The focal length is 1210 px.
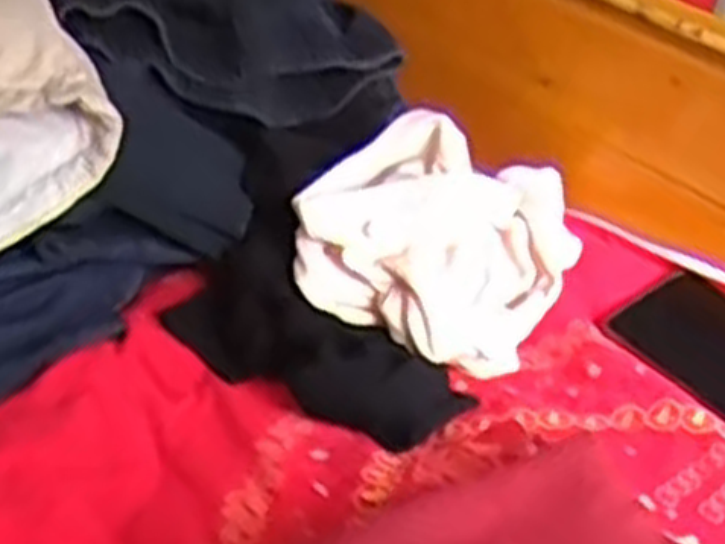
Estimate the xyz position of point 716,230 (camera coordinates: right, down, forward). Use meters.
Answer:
(0.233, -0.028, 0.783)

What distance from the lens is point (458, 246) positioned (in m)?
0.762

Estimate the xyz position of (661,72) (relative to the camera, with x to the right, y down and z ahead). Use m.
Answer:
(0.190, -0.127, 0.758)

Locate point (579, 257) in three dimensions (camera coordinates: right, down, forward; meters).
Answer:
(0.146, -0.010, 0.808)

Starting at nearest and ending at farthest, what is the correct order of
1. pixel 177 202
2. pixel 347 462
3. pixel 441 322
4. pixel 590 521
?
pixel 590 521
pixel 347 462
pixel 441 322
pixel 177 202

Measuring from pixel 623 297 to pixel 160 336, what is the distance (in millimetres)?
307

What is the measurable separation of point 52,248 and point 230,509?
0.220 meters

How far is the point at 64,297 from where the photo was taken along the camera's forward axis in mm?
781

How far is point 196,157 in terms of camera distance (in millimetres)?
863

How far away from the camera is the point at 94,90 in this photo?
0.748 m

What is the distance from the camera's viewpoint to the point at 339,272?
0.772 meters

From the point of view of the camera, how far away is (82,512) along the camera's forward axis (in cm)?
66.0

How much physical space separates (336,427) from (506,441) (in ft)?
0.327

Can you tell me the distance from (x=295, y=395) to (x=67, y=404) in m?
0.142

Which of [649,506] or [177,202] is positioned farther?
[177,202]

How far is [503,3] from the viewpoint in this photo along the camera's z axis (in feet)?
2.734

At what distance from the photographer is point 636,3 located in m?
0.773

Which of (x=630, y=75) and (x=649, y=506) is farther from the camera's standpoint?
(x=630, y=75)

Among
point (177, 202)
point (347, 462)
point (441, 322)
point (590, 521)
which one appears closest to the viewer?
point (590, 521)

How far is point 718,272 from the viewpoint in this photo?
0.767 metres

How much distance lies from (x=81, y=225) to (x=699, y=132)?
0.395 meters

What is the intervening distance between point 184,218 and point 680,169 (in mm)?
339

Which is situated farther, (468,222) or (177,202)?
(177,202)
